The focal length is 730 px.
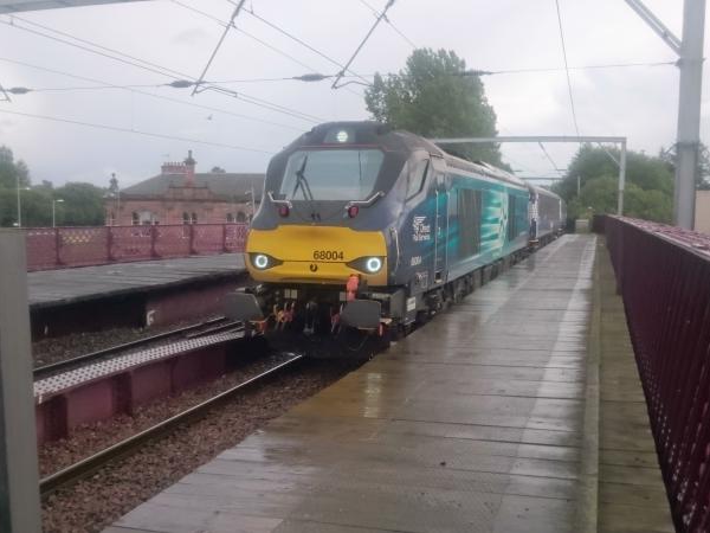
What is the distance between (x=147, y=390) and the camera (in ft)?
30.8

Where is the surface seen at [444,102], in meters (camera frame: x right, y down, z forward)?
(7.02, -12.86, 56.66)

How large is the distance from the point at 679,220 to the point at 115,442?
7.38 meters

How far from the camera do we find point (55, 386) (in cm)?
807

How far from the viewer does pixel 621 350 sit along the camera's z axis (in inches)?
348

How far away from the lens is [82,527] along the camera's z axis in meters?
5.40

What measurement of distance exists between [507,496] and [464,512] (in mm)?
362

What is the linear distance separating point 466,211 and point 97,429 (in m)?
7.28

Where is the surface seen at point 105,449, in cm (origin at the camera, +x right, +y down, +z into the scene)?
(-233, 171, 695)

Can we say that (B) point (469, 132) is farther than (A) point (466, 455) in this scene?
Yes

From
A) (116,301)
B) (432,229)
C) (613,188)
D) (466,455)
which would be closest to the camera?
(466,455)

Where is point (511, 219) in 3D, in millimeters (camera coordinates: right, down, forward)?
(4263, -1272, 19538)

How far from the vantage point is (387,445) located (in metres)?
5.36

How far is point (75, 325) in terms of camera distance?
13.2 metres

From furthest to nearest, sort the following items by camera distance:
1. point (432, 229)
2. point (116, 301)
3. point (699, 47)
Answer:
1. point (116, 301)
2. point (432, 229)
3. point (699, 47)

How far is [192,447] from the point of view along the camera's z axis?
737cm

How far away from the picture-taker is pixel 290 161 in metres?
10.2

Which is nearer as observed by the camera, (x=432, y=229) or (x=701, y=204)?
(x=432, y=229)

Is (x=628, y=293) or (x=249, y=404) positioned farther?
(x=628, y=293)

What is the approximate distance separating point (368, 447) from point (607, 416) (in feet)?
7.07

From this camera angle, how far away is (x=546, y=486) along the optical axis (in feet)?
14.9

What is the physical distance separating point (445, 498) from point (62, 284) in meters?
11.8

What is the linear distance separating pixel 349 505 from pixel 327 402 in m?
2.23
